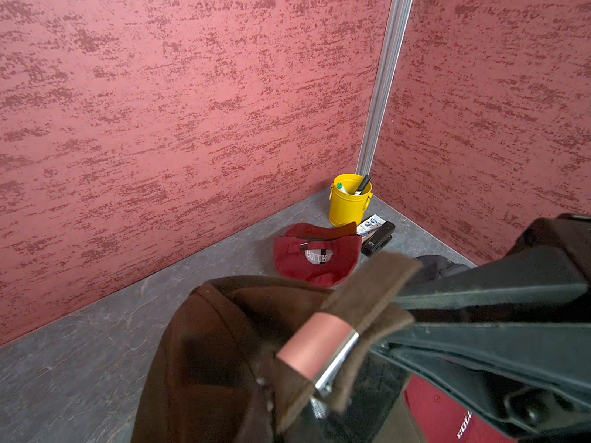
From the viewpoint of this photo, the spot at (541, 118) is 20 in away.
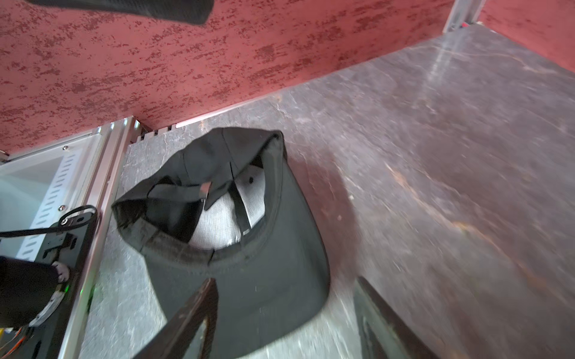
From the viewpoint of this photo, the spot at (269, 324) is 8 in away.
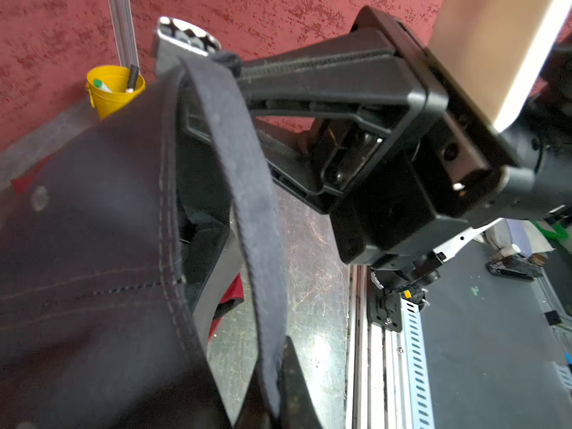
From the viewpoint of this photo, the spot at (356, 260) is 4 in away.
